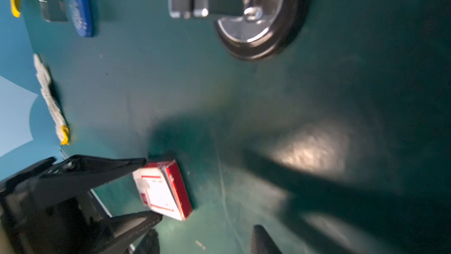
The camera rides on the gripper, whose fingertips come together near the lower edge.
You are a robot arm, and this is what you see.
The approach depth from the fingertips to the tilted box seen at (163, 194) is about 5.4 cm.
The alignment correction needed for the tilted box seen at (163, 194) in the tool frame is 2.7 cm left and 2.8 cm down.
